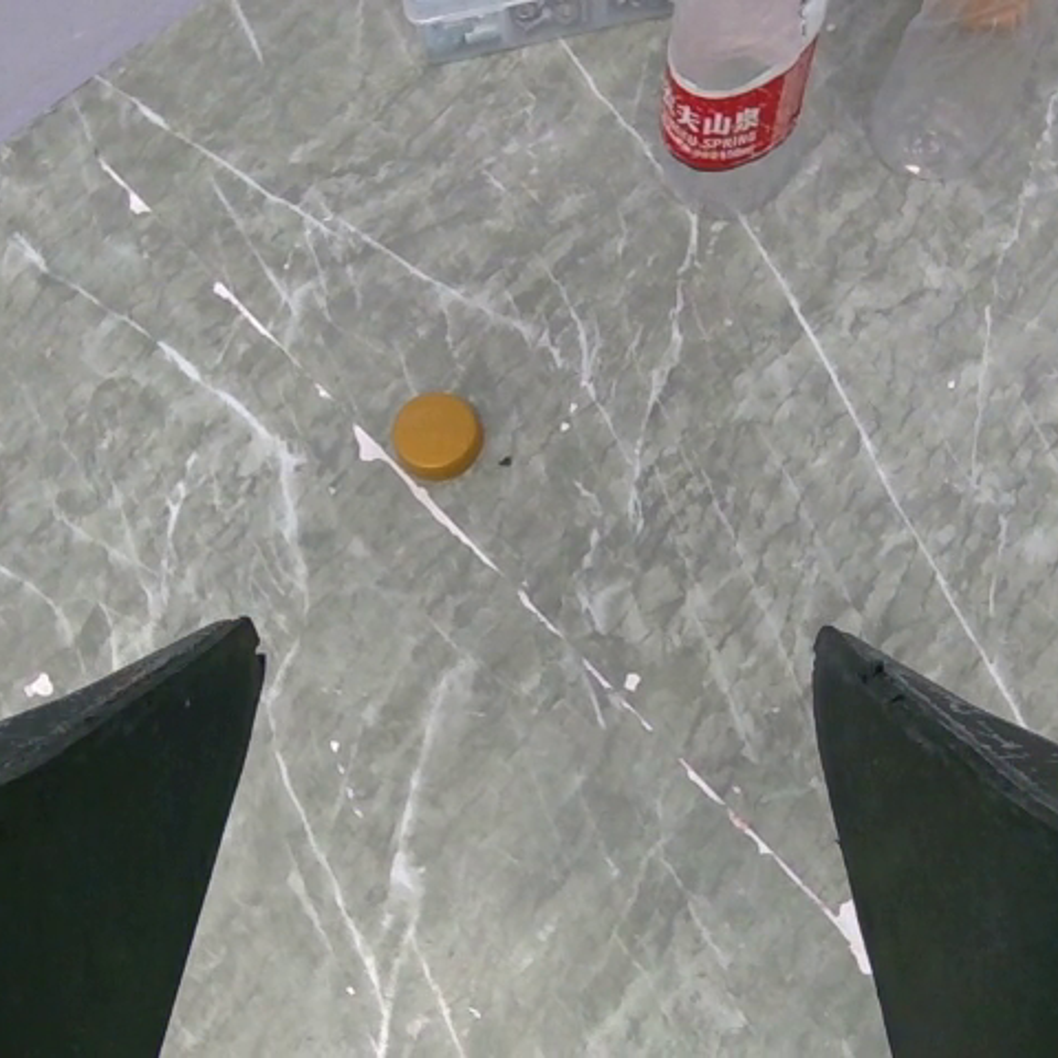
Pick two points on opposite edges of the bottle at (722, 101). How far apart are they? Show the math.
Physical span ≈ 6.1 cm
Endpoints: (665, 95), (800, 110)
Span in the image = √((800 - 665)² + (110 - 95)²) = 136 px
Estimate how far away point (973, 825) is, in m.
0.090
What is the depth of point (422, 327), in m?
0.464
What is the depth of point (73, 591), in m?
0.429
